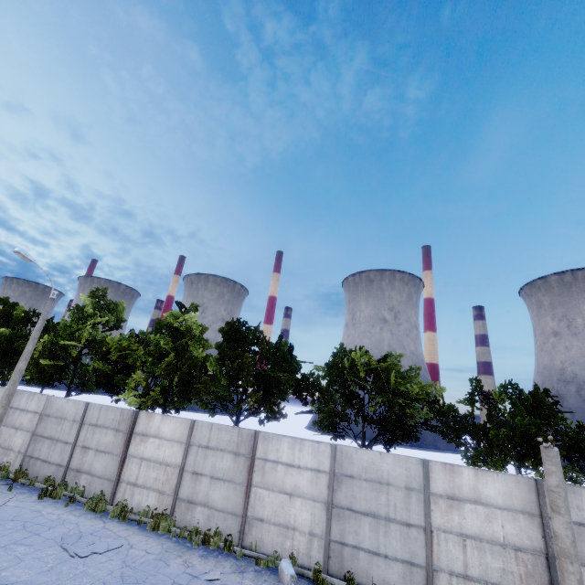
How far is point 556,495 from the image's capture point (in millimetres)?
7562

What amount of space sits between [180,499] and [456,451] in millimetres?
71534

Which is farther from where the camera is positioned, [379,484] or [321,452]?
[321,452]

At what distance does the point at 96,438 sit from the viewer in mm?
13492

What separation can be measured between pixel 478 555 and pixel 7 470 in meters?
19.3

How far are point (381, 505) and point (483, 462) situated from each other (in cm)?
641

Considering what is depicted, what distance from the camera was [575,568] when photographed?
22.8 ft

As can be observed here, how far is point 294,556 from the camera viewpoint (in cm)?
931

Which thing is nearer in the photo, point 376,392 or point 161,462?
point 161,462

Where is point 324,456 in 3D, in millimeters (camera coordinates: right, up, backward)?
(1128, -5868, -10461)

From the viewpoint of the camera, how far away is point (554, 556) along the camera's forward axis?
25.9 feet

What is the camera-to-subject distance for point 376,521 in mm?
9344

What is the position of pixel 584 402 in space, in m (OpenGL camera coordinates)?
(60.41, -22.78, -60.50)

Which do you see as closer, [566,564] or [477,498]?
[566,564]

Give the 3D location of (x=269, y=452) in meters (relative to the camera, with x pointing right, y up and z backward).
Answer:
(-0.88, -6.07, -11.07)

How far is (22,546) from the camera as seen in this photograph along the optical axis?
28.1 feet

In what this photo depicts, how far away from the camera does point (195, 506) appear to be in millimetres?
11156

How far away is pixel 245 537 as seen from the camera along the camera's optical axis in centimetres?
1025

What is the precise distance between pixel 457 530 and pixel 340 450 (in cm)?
391

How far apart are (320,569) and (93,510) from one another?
29.5 feet

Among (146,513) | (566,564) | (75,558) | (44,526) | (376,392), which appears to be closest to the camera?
(566,564)

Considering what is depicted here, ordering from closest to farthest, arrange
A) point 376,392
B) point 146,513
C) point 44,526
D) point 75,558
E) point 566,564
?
point 566,564, point 75,558, point 44,526, point 146,513, point 376,392

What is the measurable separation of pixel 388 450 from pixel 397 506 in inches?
223
